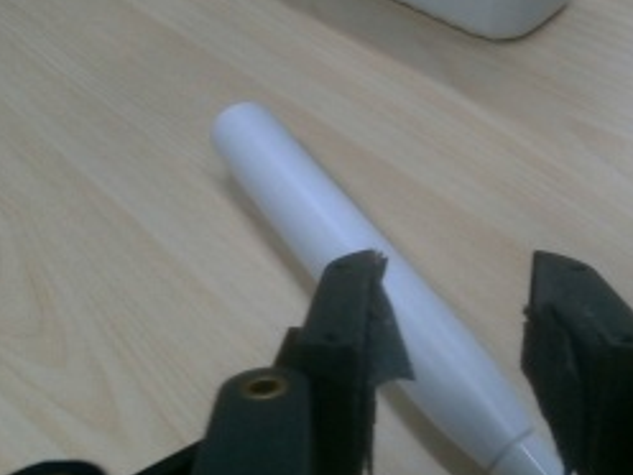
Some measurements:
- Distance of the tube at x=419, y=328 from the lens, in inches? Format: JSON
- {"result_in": 5.7}
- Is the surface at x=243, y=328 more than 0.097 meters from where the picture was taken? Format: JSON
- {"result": true}
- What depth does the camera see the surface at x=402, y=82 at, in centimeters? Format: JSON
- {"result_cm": 24.4}
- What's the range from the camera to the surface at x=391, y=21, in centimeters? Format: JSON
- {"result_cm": 27.2}
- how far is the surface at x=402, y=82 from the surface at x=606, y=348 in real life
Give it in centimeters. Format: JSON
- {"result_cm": 19.6}
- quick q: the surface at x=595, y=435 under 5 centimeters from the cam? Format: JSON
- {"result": false}
